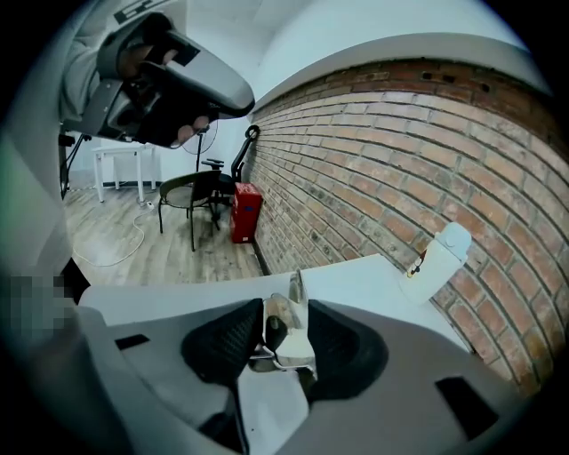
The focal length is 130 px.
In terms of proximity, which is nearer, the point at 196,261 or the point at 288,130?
the point at 288,130

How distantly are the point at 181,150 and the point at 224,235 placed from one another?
163.9 centimetres

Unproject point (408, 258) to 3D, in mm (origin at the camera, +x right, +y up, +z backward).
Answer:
(336, -77, -285)

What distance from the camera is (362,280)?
227 millimetres

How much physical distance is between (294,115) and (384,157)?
75.8cm

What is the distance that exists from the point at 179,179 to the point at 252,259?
34.29 inches

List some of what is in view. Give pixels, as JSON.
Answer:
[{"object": "metal clip", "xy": [292, 344]}]

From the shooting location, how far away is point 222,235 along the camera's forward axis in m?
1.341

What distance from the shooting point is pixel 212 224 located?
144.4cm

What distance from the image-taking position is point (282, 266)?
0.853 m

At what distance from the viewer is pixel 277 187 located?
3.047 feet

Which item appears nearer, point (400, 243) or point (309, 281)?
point (309, 281)

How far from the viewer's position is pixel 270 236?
3.328 ft

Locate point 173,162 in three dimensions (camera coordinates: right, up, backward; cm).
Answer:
(-178.3, 108.5, -165.6)

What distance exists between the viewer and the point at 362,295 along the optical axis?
0.194 meters

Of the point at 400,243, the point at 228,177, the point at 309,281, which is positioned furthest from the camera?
the point at 228,177

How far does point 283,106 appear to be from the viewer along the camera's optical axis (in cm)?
91.7

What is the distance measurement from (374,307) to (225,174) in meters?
2.037
